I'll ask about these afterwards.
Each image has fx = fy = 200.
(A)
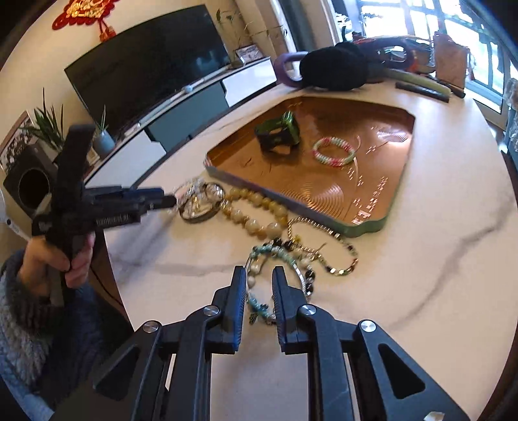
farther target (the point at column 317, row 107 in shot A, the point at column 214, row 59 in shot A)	point at column 214, row 59 in shot A
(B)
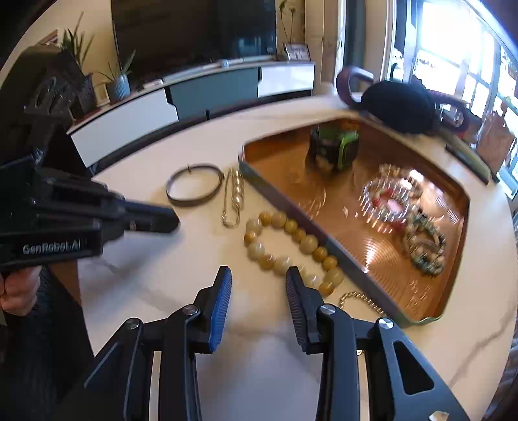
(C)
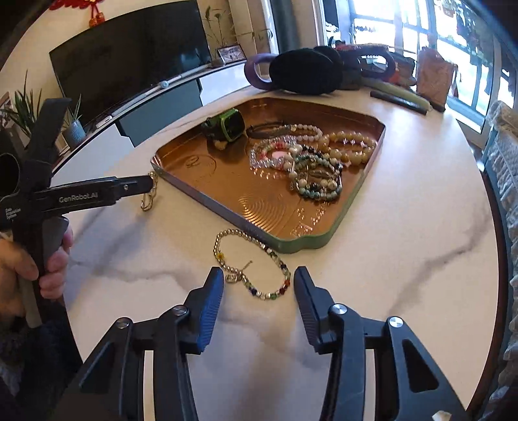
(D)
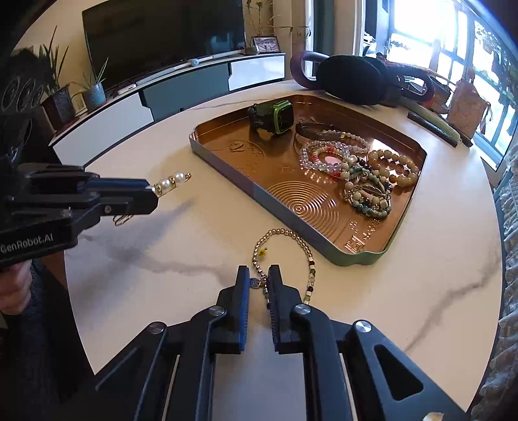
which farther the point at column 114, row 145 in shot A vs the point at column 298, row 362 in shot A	point at column 114, row 145 in shot A
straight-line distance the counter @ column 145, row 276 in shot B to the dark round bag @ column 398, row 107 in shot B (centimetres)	45.0
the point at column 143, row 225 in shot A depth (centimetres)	26.0
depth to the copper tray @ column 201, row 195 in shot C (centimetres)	17.3
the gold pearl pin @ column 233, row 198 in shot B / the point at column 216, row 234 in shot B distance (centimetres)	4.4
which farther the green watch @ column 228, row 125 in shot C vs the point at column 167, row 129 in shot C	point at column 167, row 129 in shot C
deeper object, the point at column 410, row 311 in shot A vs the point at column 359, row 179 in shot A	point at column 359, row 179 in shot A
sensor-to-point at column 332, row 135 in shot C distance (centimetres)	22.2
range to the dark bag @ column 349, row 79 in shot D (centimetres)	28.6
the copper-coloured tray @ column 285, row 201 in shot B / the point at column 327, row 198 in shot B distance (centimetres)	4.9
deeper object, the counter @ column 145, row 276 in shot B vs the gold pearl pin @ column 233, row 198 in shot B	gold pearl pin
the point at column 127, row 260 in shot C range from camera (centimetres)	15.8
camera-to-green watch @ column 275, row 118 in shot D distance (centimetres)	21.7
